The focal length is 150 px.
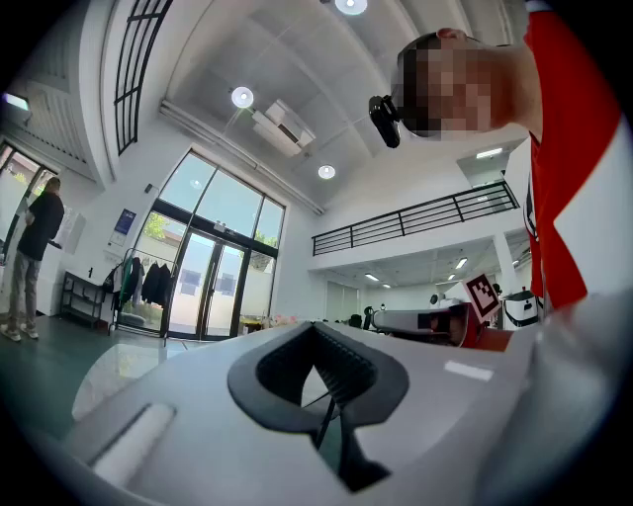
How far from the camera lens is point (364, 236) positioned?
4.312 m

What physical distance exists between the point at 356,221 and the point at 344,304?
12.909 feet

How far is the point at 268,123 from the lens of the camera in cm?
293.0

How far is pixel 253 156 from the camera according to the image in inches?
138.12

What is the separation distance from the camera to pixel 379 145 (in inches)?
170.99

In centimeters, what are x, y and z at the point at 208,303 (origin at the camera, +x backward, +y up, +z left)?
(-278.7, -115.8, 235.7)

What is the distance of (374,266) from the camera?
4.761 m

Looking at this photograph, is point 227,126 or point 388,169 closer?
point 227,126

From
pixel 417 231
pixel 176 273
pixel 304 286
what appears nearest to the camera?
pixel 176 273

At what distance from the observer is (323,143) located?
13.839ft

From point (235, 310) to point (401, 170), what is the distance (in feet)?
20.573

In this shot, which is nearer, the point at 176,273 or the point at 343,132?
the point at 176,273

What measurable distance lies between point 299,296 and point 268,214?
2.787 m

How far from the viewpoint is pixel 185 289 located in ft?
8.126

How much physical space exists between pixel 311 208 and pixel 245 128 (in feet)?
11.227

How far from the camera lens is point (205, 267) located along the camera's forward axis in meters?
2.893

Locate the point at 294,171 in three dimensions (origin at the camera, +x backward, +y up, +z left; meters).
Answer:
(-5.154, 2.995, 0.781)

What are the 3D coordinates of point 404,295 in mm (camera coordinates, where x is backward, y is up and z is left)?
(-6423, -2145, -4271)

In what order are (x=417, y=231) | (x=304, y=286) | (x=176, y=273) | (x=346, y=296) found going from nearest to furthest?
(x=176, y=273), (x=417, y=231), (x=304, y=286), (x=346, y=296)

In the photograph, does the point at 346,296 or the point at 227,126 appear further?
the point at 346,296

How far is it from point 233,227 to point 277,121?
293.3 centimetres

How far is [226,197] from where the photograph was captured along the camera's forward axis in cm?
356.7

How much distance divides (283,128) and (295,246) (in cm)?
331.1
